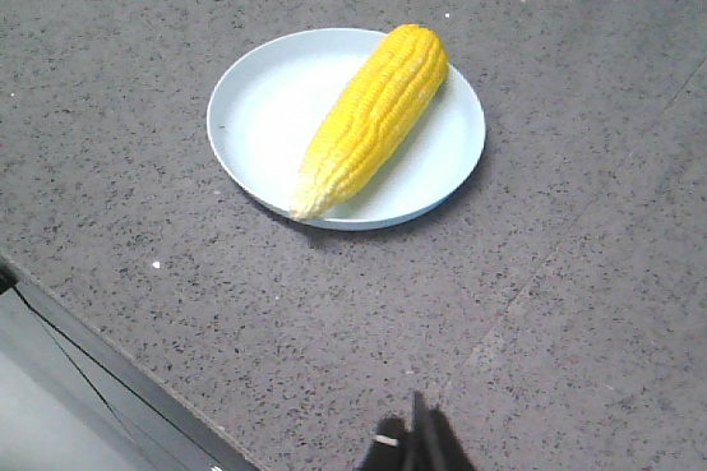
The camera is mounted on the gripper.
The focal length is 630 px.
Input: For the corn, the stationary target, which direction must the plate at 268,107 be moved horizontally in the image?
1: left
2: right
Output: 2
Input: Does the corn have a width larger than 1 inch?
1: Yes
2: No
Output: 1
